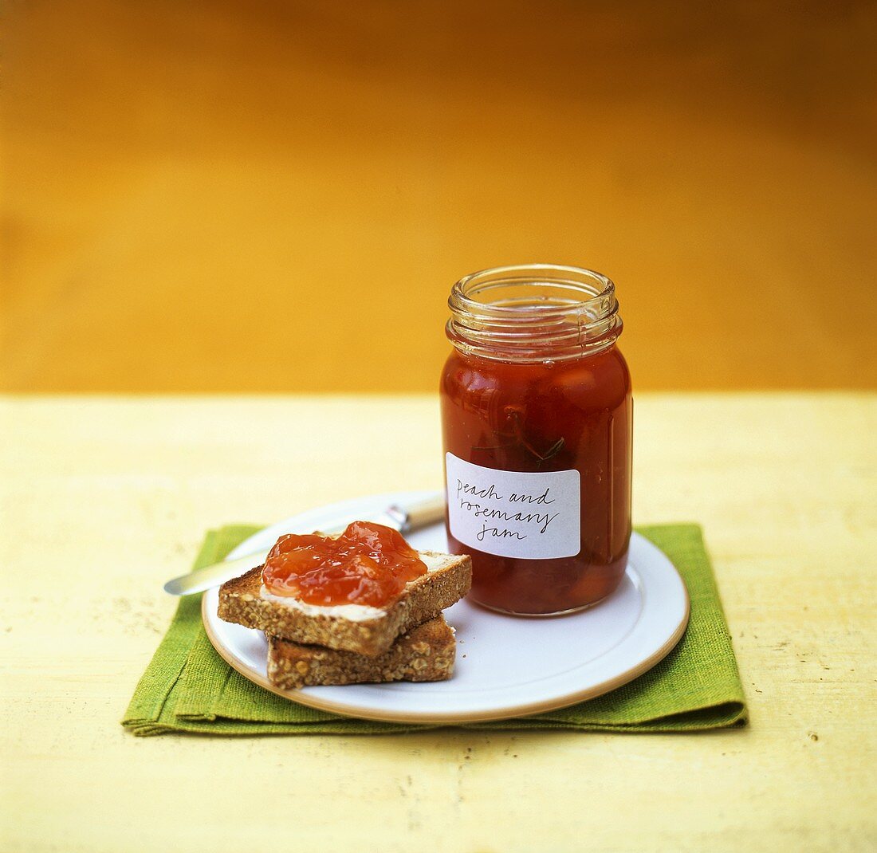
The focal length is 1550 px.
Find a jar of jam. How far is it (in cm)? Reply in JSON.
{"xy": [537, 438], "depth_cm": 63.0}
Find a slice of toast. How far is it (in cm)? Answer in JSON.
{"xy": [348, 617], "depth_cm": 59.6}
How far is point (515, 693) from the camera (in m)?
0.600
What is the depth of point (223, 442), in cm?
91.3
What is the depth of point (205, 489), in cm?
84.1
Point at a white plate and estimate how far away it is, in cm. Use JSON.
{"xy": [489, 639], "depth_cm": 64.4}
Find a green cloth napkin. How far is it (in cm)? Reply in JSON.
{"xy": [626, 709], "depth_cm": 60.7}
